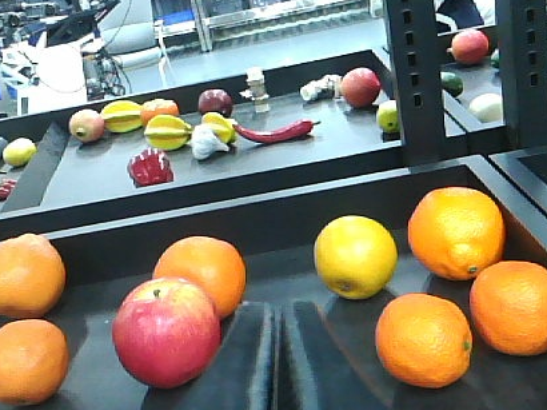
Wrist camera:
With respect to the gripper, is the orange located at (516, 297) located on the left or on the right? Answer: Right, as far as I can tell.
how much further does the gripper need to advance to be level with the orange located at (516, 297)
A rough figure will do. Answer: Around 35 centimeters forward.
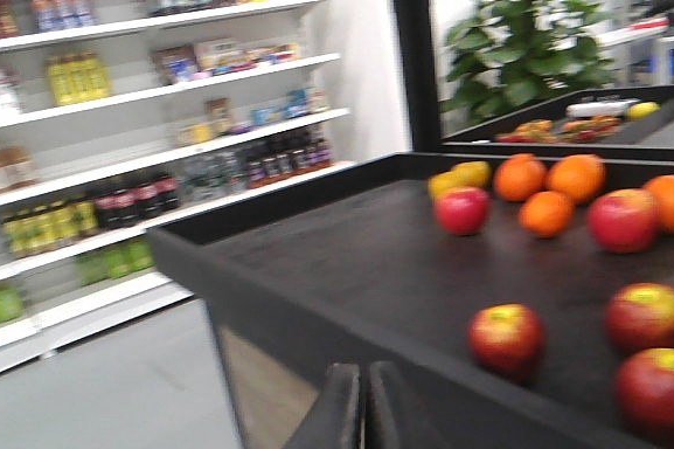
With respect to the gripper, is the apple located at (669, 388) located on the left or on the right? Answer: Right, as far as I can tell.
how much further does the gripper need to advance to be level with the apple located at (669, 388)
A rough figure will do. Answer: Around 26 centimeters forward.
